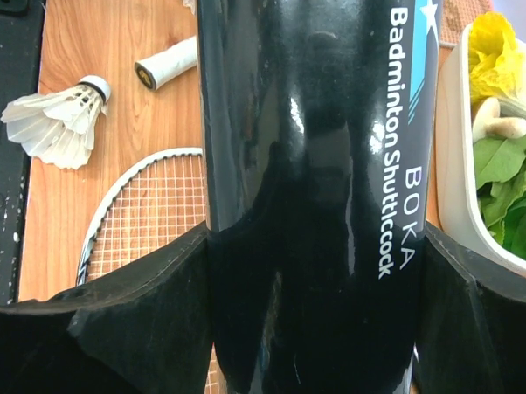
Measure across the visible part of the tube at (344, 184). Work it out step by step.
Real size ≈ 5.7 cm
Endpoints: (207, 184), (426, 184)
Apparent size = 426 − 207 = 219 px
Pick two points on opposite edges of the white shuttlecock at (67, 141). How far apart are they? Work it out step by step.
Real size ≈ 6.1 cm
Endpoints: (52, 93), (76, 168)
Apparent size = √((76 − 52)² + (168 − 93)²) = 79 px
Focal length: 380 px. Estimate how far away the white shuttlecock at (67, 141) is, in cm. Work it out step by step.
Depth = focal length × real size ÷ apparent size = 380 × 6.1 ÷ 79 = 29.3 cm
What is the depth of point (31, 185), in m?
0.305
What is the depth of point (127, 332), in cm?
7.4
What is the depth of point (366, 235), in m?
0.090
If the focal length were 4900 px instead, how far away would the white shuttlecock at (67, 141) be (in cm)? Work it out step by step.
Depth = focal length × real size ÷ apparent size = 4900 × 6.1 ÷ 79 = 378.4 cm
